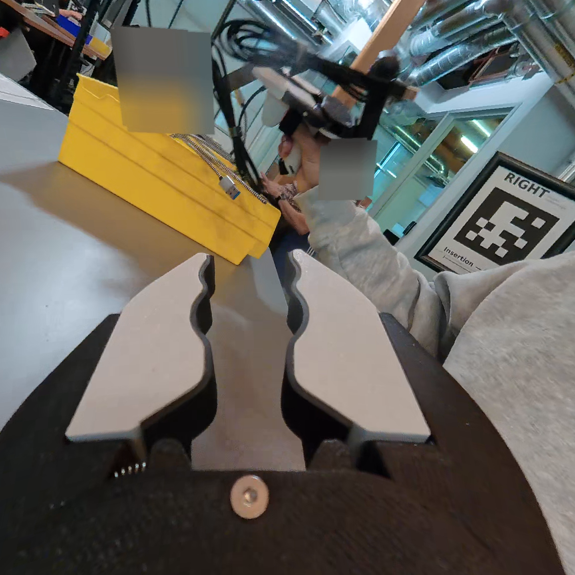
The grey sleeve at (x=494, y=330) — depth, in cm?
36.0 centimeters
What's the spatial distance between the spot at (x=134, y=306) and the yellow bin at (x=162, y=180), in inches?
13.7 inches
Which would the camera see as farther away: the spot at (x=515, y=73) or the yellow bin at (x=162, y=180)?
the spot at (x=515, y=73)
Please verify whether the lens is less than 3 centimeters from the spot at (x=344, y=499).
no
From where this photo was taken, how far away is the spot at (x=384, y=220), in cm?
440.4 centimeters
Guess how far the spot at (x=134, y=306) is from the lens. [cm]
9.1 centimeters
